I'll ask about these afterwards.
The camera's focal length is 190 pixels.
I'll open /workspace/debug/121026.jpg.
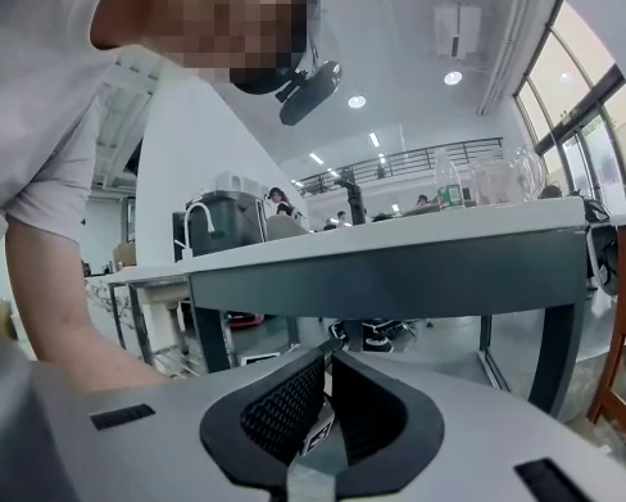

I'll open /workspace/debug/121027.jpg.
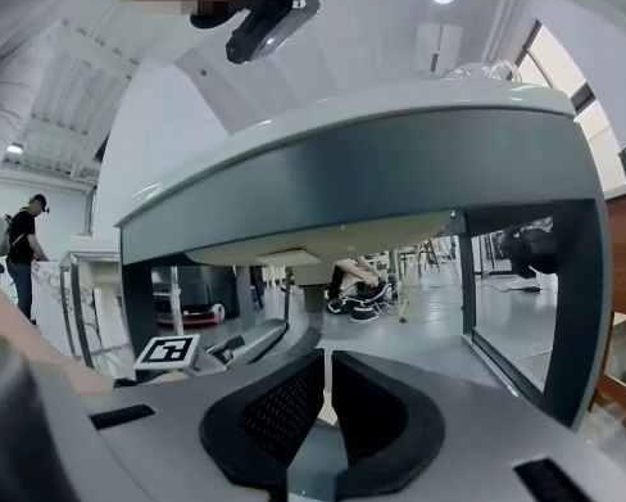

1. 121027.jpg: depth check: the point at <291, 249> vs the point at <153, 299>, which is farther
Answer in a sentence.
My answer is the point at <153, 299>.
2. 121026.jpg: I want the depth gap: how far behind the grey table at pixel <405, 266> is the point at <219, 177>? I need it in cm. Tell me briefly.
Close to 249 cm.
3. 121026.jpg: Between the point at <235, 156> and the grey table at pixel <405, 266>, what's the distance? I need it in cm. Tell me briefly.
About 355 cm.
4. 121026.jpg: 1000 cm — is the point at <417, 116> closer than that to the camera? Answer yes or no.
Yes
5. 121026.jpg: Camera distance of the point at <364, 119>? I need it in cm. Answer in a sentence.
Its depth is about 495 cm.
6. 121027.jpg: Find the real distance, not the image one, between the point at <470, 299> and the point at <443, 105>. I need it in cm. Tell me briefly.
Roughly 44 cm in a straight line.
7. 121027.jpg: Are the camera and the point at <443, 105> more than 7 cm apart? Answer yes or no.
Yes
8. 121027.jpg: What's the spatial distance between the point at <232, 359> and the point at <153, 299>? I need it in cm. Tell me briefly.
Roughly 28 cm.
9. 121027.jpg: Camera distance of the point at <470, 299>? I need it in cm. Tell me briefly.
Somewhere near 37 cm.
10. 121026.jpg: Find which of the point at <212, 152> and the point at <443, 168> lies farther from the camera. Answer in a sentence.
I think the point at <212, 152>.
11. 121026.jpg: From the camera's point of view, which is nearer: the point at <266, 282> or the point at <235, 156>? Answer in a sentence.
That would be the point at <266, 282>.
